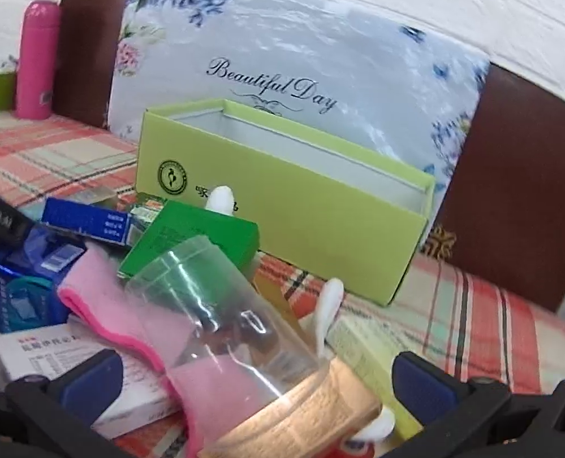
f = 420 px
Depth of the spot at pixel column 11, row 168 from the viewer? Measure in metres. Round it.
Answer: 0.39 metres
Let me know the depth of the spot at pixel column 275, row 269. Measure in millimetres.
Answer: 358 millimetres
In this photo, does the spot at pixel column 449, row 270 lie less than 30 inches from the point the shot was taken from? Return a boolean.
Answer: true
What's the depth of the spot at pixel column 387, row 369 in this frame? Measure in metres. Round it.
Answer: 0.24 metres
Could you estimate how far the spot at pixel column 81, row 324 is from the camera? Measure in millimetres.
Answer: 198 millimetres
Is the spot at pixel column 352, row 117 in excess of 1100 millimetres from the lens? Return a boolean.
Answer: false
